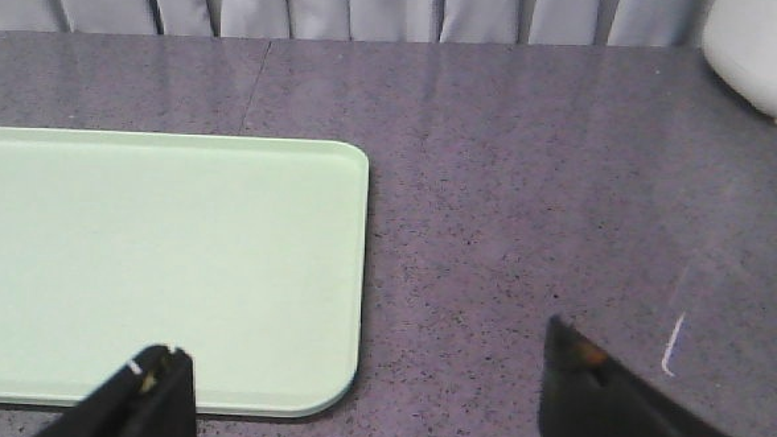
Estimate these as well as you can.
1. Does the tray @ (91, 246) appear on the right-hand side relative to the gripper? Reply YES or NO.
NO
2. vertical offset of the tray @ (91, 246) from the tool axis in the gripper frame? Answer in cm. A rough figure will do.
down by 11 cm
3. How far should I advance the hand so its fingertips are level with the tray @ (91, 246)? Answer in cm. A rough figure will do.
30 cm
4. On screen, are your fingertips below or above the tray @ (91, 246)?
below
